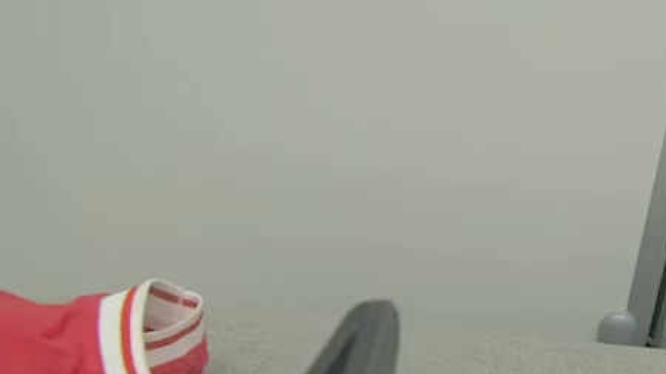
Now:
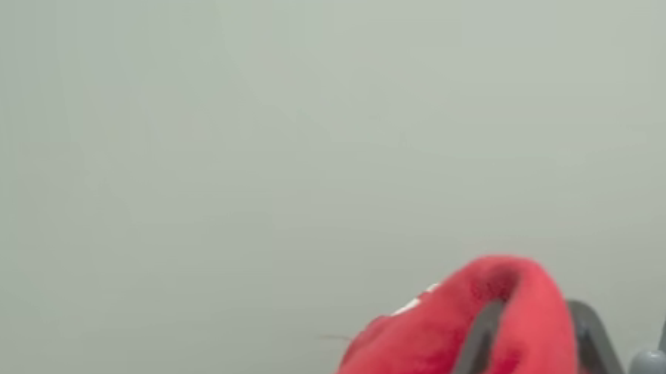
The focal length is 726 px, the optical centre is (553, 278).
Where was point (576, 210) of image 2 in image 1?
[547, 147]
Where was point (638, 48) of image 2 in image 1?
out of view
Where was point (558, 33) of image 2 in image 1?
out of view
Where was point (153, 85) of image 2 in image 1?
out of view
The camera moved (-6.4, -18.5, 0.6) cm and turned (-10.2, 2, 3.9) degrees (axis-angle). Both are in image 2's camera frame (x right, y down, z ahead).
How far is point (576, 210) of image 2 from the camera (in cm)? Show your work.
Same point in image 1: (547, 147)
Lens distortion: small
Without the rotation = (547, 147) rotated by (10.2, -2, -3.9) degrees = (507, 9)
Parallax in y = 9 − 210 = -201 px
Pixels from centre = 9 − 278 = -269 px
Depth = (focal length × move down − pixels from centre × move ahead) ÷ parallax = (726 × (-18.5) − (-269) × 0.6) ÷ (-201) = (-13431 − (-161.4)) ÷ (-201) = -13269.6 ÷ (-201) = 66.0 cm
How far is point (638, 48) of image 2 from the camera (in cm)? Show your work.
Same point in image 1: out of view, so can't triangulate
Depth ≈ 57.9 cm
